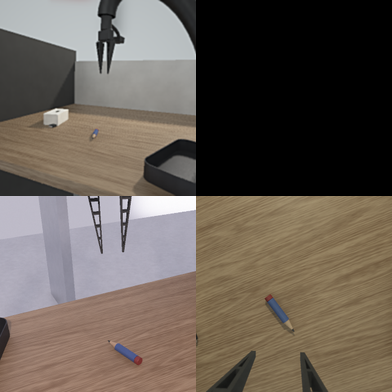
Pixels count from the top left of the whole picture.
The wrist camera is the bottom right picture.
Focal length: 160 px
The vector from the marker at [278, 311] to pixel [255, 202] has a length of 25.2 cm.
The marker at [278, 311] sits 36.0 cm from the camera.
The estimated depth of pixel [230, 319] from the camera is 38.2 cm.
Measured in 3D, the distance from pixel [305, 208] to pixel [291, 353] is 33.8 cm.
Looking through the camera, pixel [305, 208] is about 35.6 cm away.
Pixel [277, 284] lies at roughly 37.2 cm from the camera.
Pixel [215, 370] sits 39.5 cm from the camera.
